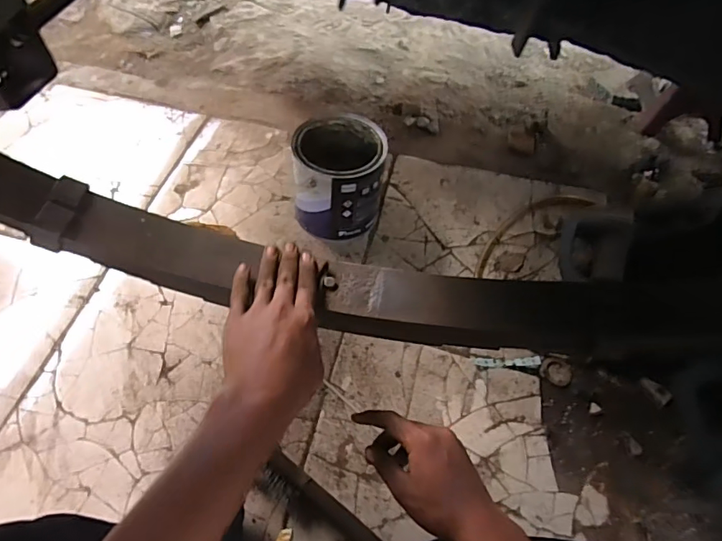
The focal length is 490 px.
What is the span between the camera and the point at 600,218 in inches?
32.28

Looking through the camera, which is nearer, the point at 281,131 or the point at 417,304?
the point at 417,304

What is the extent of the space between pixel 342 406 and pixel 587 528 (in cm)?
33.6

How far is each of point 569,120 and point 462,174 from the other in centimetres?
28.5

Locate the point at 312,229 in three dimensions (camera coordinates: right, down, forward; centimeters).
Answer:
(-8.4, -7.0, 85.3)

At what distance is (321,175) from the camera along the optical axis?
731 mm

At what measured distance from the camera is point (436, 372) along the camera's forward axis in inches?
28.61

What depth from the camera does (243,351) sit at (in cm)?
40.4

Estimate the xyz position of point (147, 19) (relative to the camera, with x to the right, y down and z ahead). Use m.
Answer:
(-0.519, -0.609, 1.176)

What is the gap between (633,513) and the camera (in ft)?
2.071

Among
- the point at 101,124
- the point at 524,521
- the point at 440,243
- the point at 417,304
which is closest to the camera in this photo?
the point at 417,304

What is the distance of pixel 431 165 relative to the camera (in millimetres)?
957

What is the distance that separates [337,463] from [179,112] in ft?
2.465

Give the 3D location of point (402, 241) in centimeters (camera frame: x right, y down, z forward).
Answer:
(7.0, -5.0, 85.6)

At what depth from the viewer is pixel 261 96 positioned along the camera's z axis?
1.033 m

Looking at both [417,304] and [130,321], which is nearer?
[417,304]

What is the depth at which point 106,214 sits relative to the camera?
1.542 ft

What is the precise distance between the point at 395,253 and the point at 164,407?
16.93 inches

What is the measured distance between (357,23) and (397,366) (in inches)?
36.22

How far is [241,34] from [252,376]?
1.006 metres

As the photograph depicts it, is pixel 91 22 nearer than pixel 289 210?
No

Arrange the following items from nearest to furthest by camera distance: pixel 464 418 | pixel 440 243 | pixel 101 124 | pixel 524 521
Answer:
pixel 524 521
pixel 464 418
pixel 440 243
pixel 101 124

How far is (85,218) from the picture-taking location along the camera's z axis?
458mm
